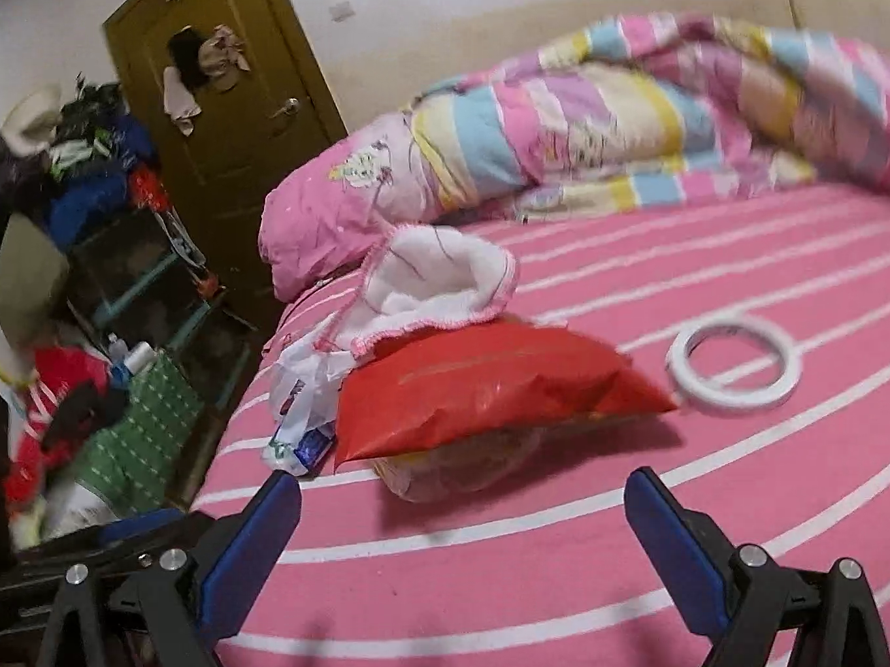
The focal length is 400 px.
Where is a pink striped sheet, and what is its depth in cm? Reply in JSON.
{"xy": [502, 631], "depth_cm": 16.9}
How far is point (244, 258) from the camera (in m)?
1.63
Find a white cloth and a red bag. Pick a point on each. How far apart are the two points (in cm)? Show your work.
White cloth: at (180, 106), depth: about 112.0 cm
Red bag: at (459, 383), depth: about 20.6 cm
Offset in the image plane: about 161.7 cm
Depth offset = 112.0 - 20.6 = 91.4 cm
Total distance = sqrt(offset in the image plane^2 + depth offset^2) = sqrt(161.7^2 + 91.4^2) = 185.7 cm
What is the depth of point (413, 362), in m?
0.23
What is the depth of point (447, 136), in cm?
53.9
